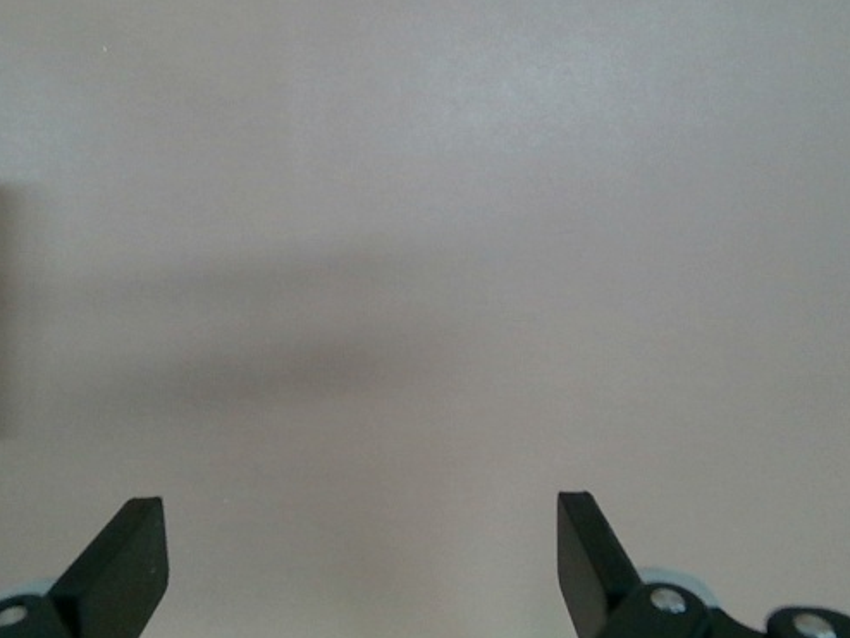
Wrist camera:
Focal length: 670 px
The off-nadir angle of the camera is 13°.
